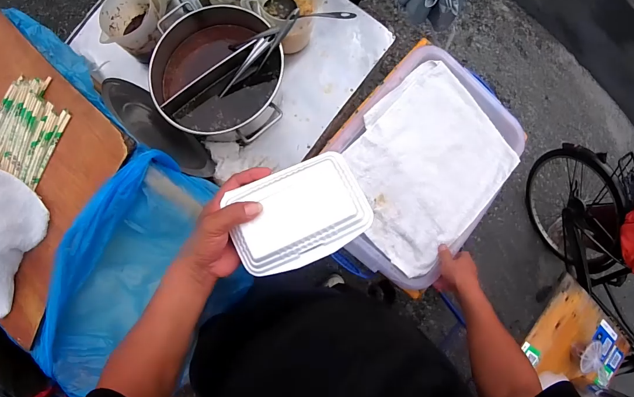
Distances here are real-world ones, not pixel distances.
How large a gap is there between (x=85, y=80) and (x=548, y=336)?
1.342 meters

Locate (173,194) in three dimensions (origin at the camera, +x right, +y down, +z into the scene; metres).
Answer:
(-0.229, -0.004, 0.542)

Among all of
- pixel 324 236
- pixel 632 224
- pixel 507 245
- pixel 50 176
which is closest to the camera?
pixel 324 236

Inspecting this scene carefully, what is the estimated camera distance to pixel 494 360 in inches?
19.28

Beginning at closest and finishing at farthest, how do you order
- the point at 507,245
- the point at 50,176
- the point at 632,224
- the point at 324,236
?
the point at 324,236 < the point at 50,176 < the point at 632,224 < the point at 507,245

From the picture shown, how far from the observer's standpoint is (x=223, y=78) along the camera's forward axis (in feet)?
2.628

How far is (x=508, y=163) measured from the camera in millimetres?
766

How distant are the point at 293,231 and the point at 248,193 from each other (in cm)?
7.4

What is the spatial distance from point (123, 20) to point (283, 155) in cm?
55.3

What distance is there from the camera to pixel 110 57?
0.845 metres

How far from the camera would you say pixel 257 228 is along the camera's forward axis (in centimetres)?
42.9

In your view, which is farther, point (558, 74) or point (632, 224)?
point (558, 74)

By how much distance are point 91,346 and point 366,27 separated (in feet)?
3.360

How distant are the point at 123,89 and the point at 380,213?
0.631 metres

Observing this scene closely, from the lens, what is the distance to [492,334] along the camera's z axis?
52.4cm

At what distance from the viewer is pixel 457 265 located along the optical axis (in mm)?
671

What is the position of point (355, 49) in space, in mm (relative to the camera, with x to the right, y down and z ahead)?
(102, -401, 909)

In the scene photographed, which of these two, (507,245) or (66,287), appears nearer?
(66,287)

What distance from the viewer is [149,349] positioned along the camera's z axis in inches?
14.39

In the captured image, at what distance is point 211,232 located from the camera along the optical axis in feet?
1.350

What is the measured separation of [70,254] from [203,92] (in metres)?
0.479

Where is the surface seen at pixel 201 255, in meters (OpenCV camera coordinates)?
(-0.138, 0.070, 0.415)
